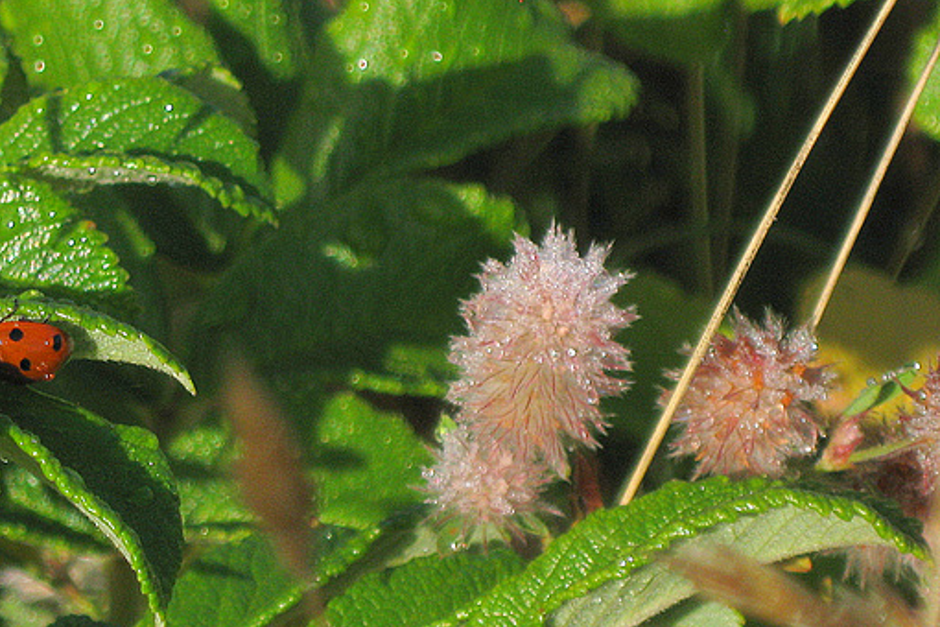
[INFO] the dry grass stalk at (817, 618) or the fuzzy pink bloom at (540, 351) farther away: fuzzy pink bloom
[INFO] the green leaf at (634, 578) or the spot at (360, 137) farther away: spot at (360, 137)
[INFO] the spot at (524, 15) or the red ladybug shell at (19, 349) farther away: spot at (524, 15)
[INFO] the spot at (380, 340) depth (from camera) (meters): 0.17
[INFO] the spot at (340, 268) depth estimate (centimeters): 17
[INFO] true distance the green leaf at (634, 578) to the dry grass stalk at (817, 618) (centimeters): 3
